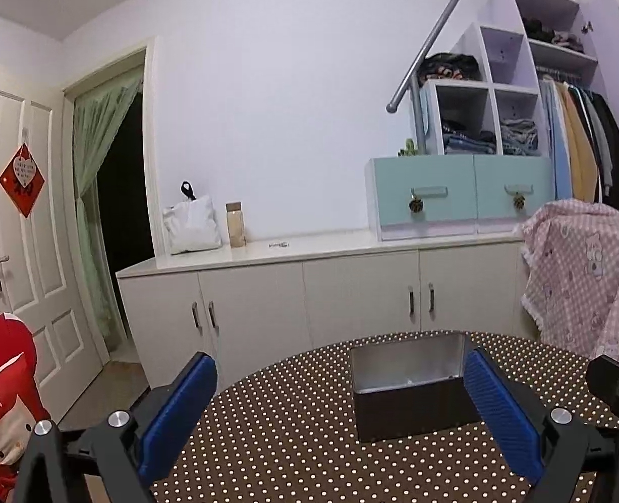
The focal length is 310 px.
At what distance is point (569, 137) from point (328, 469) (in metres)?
1.299

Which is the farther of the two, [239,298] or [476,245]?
[239,298]

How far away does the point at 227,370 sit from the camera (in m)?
1.086

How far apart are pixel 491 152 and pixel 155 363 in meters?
1.549

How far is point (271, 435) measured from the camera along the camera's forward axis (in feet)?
0.960

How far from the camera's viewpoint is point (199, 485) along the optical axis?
0.723ft

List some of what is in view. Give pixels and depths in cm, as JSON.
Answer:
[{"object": "white bag", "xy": [190, 231], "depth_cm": 136.1}, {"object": "dark rectangular metal box", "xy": [410, 397], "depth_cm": 25.3}, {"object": "long white cabinet", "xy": [319, 286], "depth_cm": 99.6}, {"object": "jar", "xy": [236, 226], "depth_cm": 133.9}, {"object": "brown polka-dot cloth", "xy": [339, 498], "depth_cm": 20.0}]

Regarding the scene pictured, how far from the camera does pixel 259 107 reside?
135.2cm

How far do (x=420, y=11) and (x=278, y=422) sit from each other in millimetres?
1765

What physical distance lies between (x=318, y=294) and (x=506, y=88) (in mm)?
1058

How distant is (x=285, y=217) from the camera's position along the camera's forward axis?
4.666 ft

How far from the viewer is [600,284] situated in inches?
22.22

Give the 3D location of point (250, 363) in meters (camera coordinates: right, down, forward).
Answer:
(-0.219, 0.400, 1.070)

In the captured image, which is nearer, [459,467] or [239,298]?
[459,467]

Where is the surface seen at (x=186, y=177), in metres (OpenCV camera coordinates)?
(-0.613, -0.366, 1.446)

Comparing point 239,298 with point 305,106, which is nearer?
point 239,298

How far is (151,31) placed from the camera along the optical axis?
1.346 metres

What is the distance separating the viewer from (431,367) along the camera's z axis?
341 millimetres
